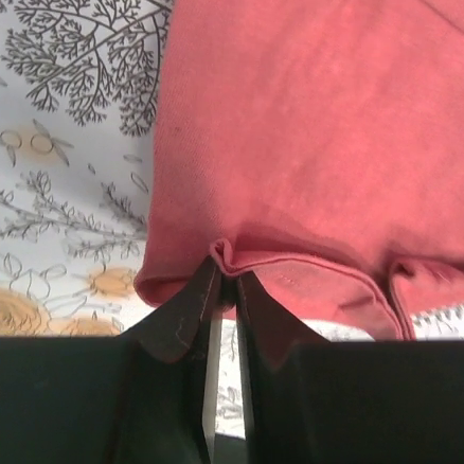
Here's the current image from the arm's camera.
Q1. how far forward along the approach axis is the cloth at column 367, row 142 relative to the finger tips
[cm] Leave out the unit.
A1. 2.5

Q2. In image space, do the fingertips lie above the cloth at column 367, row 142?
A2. no

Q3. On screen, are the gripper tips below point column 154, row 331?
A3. no

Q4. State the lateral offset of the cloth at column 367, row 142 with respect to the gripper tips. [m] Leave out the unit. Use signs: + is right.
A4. 0.046

